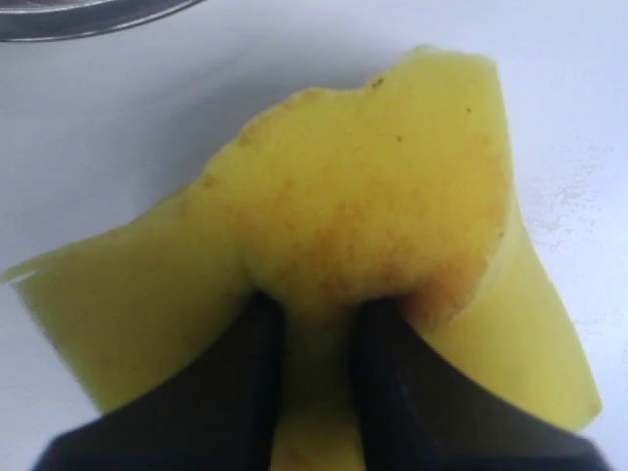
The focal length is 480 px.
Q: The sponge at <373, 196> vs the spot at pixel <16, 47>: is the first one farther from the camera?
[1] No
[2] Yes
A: [1]
